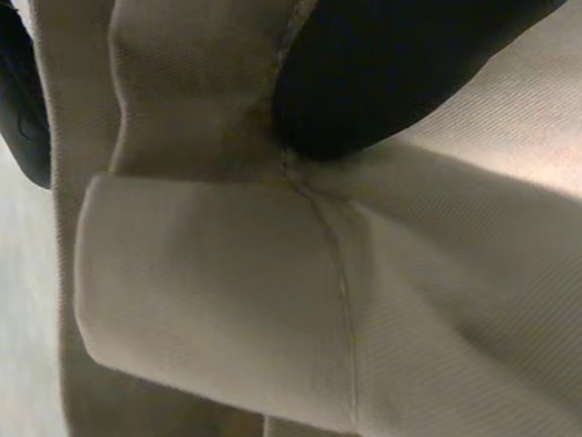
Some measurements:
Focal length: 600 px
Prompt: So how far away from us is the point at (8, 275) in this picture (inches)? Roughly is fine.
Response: The point at (8, 275) is at a depth of 26 inches.

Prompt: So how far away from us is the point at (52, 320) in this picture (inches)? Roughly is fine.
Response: The point at (52, 320) is at a depth of 27 inches.

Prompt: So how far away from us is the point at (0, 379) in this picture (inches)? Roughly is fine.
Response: The point at (0, 379) is at a depth of 26 inches.

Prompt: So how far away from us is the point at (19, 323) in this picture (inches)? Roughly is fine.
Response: The point at (19, 323) is at a depth of 26 inches.

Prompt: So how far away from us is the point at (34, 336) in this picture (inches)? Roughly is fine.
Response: The point at (34, 336) is at a depth of 27 inches.

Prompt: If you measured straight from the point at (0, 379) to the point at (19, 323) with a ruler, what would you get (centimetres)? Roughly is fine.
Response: From the point at (0, 379) to the point at (19, 323) it is 6 centimetres.

